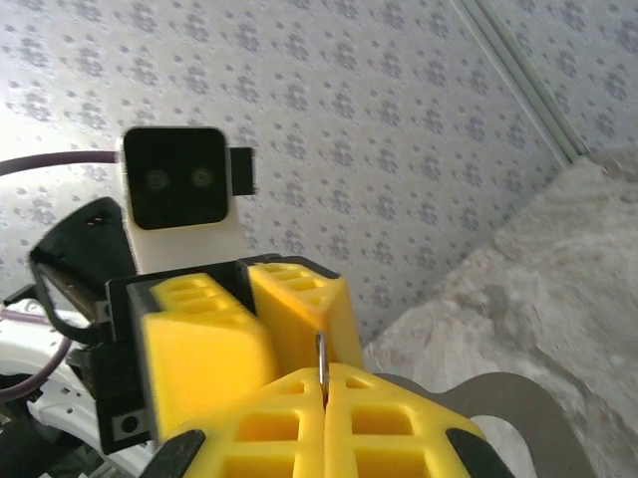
Operator: Tell me if pixel <74, 191> is farther away than pixel <604, 462>. Return a boolean.
Robot: true
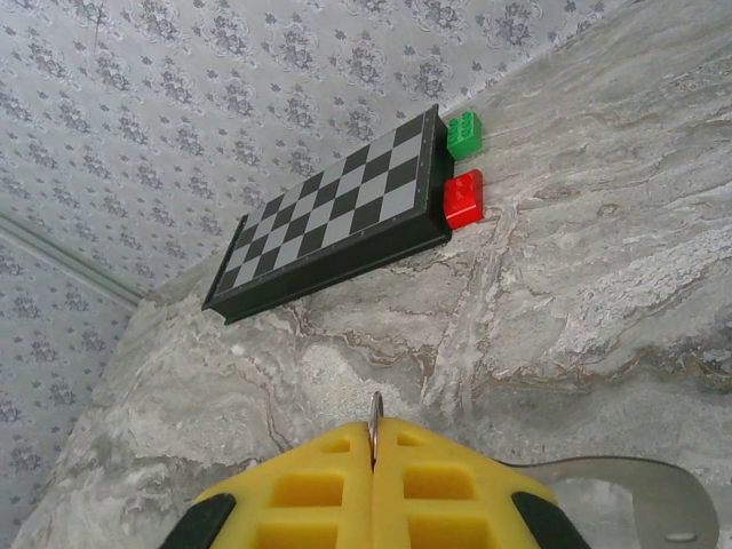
Operator: Tell me if the chessboard at <332, 223> is farther away than the red block at <463, 198>. Return a boolean.
Robot: true
